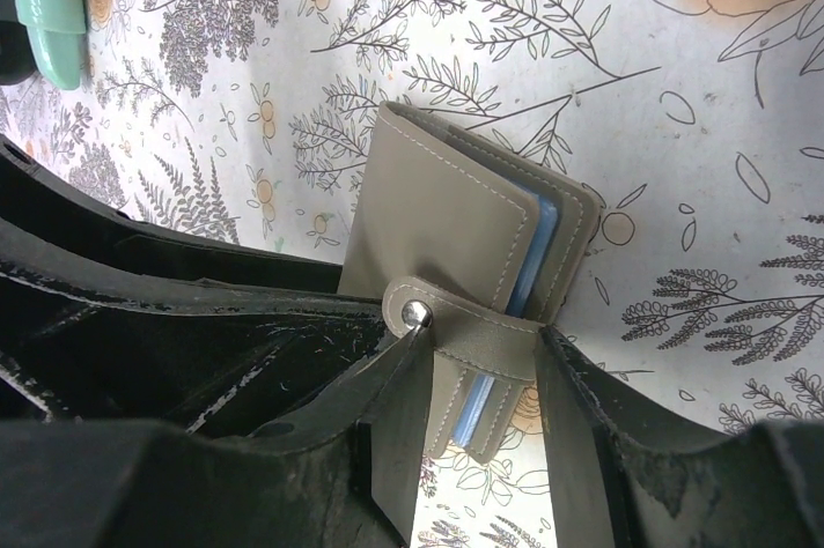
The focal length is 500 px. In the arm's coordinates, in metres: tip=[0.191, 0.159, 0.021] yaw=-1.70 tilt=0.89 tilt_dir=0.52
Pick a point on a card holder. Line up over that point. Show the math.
Card holder: pixel (446, 212)
Where the gripper would land: (483, 337)
Gap right in the picture ≈ -0.011 m
Gap up in the picture ≈ 0.037 m
Picture right, in the arm's axes = (cos(yaw), sin(yaw)) = (cos(-1.70), sin(-1.70)) = (-0.129, -0.992)
Picture up, in the arm's axes = (-sin(yaw), cos(yaw)) = (0.992, -0.129)
Move = gap right × picture right + gap up × picture up = -0.011 × (-0.129, -0.992) + 0.037 × (0.992, -0.129) = (0.038, 0.006) m
New position = tip + move = (0.191, 0.159) + (0.038, 0.006) = (0.229, 0.165) m
Distance to move = √(0.038² + 0.006²) = 0.038 m
Lined up before the move (within 0.02 m)? 0.038 ≥ 0.02, so no
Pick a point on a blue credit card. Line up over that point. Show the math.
Blue credit card: pixel (547, 217)
Where the gripper would land: (483, 337)
Gap right in the picture ≈ 0.016 m
Gap up in the picture ≈ 0.036 m
Picture right, in the arm's axes = (cos(yaw), sin(yaw)) = (cos(-1.70), sin(-1.70)) = (-0.129, -0.992)
Picture up, in the arm's axes = (-sin(yaw), cos(yaw)) = (0.992, -0.129)
Move = gap right × picture right + gap up × picture up = 0.016 × (-0.129, -0.992) + 0.036 × (0.992, -0.129) = (0.034, -0.021) m
New position = tip + move = (0.191, 0.159) + (0.034, -0.021) = (0.225, 0.138) m
Distance to move = √(0.034² + (-0.021)²) = 0.040 m
Lined up before the move (within 0.02 m)? 0.040 ≥ 0.02, so no
